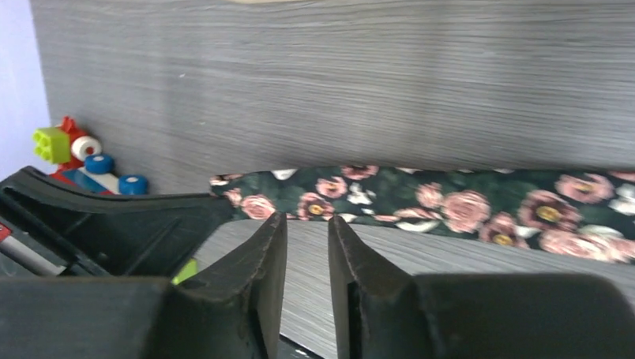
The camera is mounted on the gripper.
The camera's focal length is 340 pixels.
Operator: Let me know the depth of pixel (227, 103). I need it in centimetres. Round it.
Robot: 28 cm
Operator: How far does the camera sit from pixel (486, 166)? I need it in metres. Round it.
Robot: 0.19 m
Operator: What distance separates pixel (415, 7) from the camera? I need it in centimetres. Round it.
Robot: 19 cm
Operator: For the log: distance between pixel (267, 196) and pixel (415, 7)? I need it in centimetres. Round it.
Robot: 14 cm
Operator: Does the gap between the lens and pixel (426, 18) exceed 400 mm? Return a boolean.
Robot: false
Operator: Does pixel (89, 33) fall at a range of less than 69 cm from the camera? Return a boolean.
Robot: true
